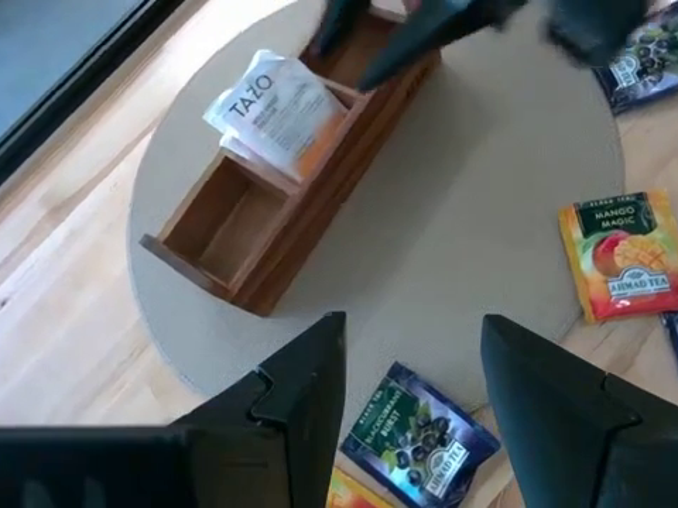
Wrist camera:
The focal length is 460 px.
depth to the brown wooden tray located at 278,226 (cm): 29
measured depth of the surface at 376,177 (cm): 34
farther from viewpoint the white tea sachet located at 269,110 vs the surface at 291,384: white tea sachet located at 269,110
distance camera to the surface at 530,459 (cm): 8
range to the surface at 524,236 (cm): 29
depth reading for the surface at 363,157 (cm): 33
